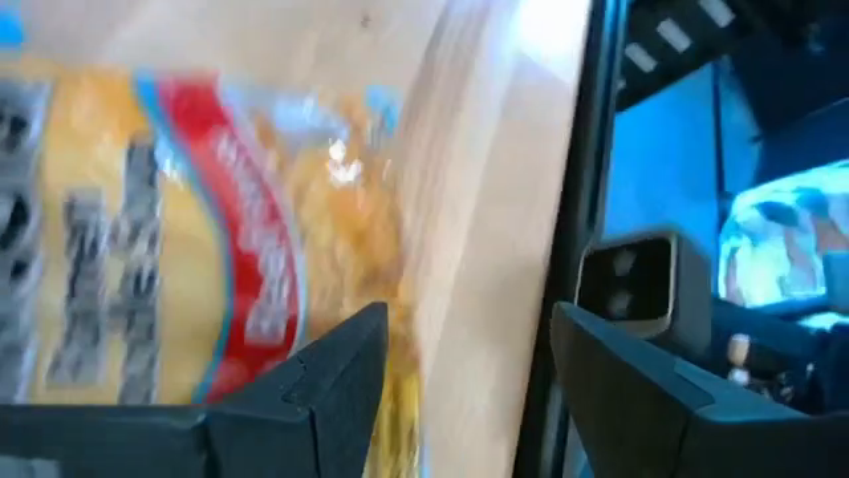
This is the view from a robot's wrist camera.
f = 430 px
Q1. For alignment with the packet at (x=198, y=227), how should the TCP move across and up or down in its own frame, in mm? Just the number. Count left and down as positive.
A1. [+70, -21]

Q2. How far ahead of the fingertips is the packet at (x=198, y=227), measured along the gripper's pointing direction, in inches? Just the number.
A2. 0.4

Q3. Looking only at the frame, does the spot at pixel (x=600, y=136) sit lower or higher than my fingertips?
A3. higher

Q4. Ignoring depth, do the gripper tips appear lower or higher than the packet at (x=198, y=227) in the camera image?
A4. lower

